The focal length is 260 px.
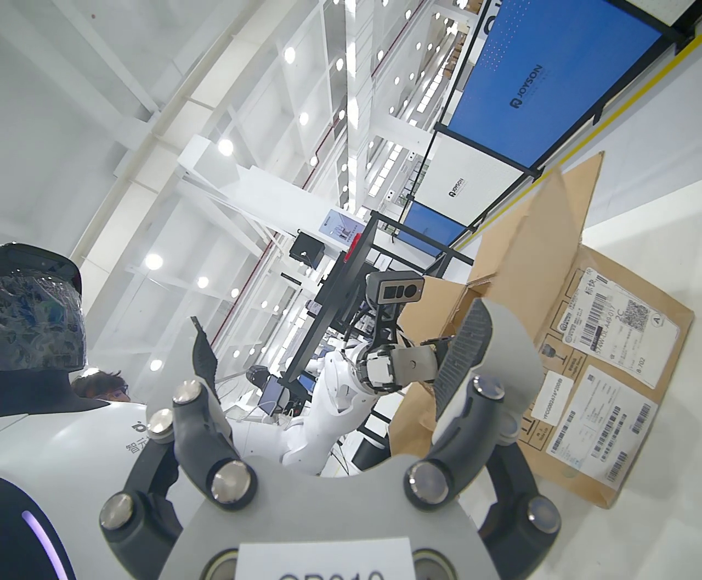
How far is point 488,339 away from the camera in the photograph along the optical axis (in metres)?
0.078

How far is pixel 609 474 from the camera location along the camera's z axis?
24.2 centimetres

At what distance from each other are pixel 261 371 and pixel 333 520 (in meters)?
1.812

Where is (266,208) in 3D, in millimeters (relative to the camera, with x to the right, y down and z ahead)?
(-1177, -1180, 4153)

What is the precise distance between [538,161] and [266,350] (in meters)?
6.063

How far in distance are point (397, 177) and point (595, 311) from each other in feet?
20.904

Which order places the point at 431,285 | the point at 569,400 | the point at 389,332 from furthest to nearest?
the point at 431,285
the point at 389,332
the point at 569,400

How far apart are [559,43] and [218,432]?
9.222 ft

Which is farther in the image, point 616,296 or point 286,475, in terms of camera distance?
point 616,296

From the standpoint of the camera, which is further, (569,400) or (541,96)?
(541,96)

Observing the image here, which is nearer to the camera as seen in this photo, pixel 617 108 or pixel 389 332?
pixel 389 332

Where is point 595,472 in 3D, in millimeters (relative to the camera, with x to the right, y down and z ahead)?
(258, 189, 244)

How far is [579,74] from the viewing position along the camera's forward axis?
5.717ft

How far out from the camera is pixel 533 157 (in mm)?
2547

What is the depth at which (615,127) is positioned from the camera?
1.648m

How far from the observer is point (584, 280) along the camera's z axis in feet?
0.862

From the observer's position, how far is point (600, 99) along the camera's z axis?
1.814 meters

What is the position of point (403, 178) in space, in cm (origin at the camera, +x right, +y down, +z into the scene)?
(141.6, -241.8, 601.5)

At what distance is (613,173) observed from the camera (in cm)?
147.4

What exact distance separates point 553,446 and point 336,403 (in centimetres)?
28.5

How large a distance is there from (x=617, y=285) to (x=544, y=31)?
2.499m

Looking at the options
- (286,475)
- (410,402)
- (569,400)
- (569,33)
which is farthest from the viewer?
(569,33)

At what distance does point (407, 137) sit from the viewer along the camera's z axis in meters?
5.626
